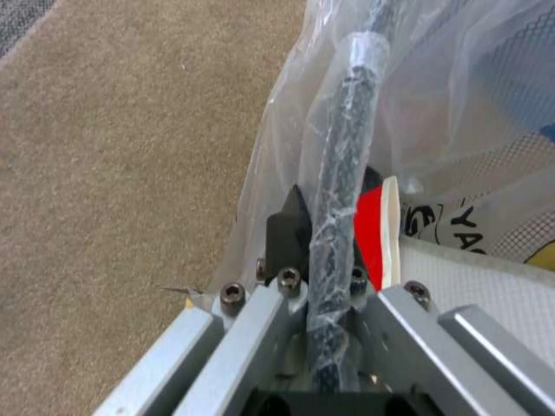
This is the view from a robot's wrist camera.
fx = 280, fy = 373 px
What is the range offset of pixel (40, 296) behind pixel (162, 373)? 7.8 in.
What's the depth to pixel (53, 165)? 11.4 in.
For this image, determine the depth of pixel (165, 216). 11.9 in.
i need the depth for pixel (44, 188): 11.1 in.
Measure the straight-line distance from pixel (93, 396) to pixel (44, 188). 6.4 in.
